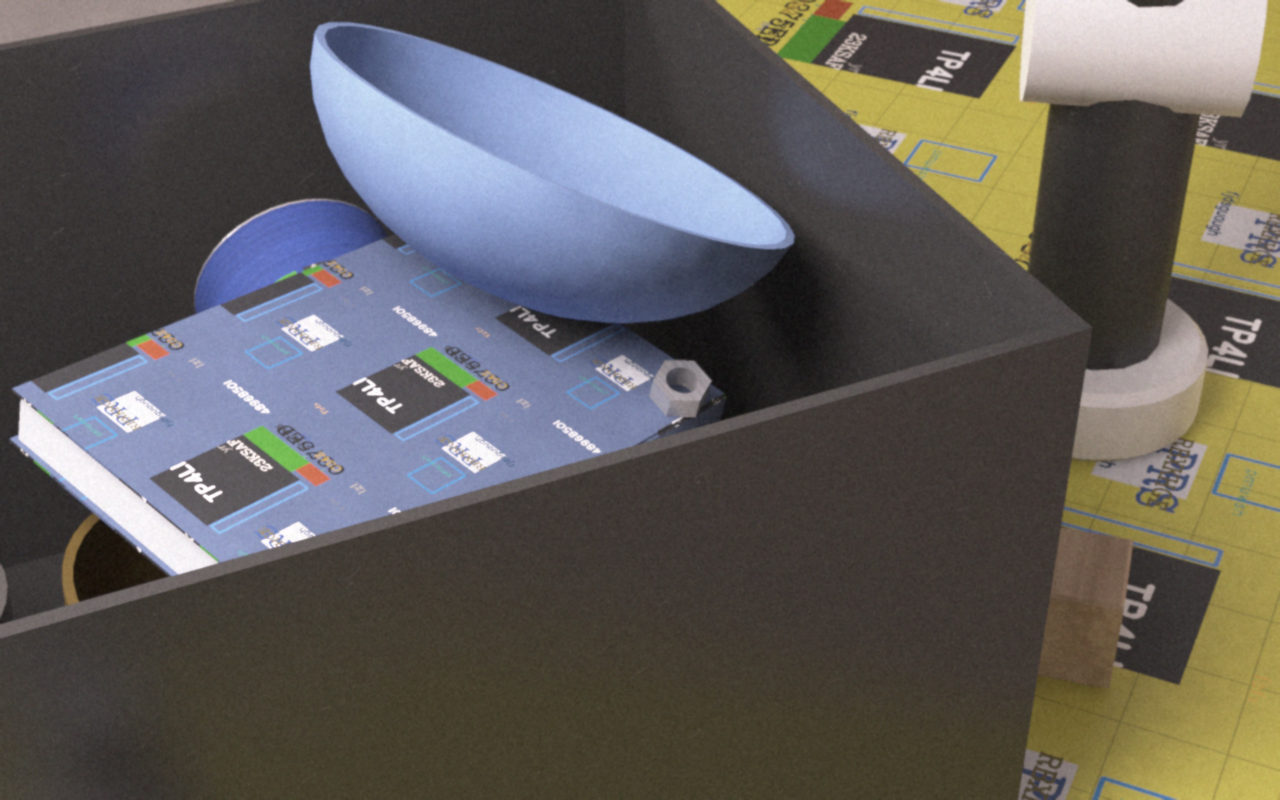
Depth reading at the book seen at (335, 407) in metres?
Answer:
0.61 metres
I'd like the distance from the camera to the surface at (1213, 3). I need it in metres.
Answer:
0.77 metres
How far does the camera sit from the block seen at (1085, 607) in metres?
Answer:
0.75 metres
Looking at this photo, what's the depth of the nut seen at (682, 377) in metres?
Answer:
0.65 metres
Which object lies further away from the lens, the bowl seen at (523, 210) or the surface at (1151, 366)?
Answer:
the surface at (1151, 366)
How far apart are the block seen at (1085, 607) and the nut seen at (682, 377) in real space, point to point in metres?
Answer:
0.19 metres
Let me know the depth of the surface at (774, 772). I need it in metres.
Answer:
0.61 metres
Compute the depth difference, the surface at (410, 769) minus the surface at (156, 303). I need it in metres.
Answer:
-0.24 metres
